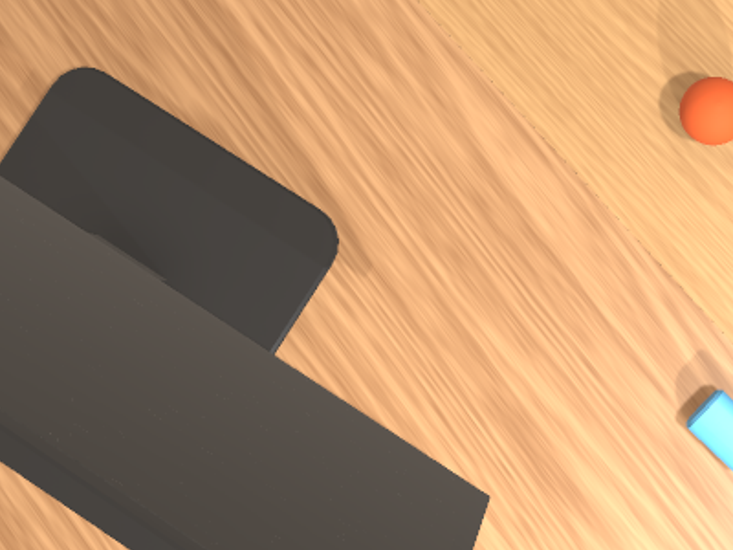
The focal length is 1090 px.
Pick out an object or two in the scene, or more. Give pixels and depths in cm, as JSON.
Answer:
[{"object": "ball", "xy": [713, 110], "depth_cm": 63.8}, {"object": "plug", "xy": [730, 433], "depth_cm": 64.9}, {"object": "monitor", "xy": [85, 330], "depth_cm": 43.7}]

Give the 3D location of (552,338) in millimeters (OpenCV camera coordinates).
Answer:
(118, 40, 690)

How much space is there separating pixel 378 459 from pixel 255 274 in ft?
0.723

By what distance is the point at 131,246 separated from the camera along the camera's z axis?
2.388 feet

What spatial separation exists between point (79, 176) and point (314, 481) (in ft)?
1.252

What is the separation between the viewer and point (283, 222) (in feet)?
2.337

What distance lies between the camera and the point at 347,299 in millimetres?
713

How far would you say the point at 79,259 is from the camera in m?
0.563

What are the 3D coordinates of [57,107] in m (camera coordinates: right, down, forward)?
(-0.200, -0.110, 0.740)

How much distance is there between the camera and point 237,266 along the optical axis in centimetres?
71.6

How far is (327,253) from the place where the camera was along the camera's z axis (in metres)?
0.707

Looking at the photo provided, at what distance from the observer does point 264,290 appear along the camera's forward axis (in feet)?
2.336

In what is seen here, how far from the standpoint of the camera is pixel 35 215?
60.6 centimetres
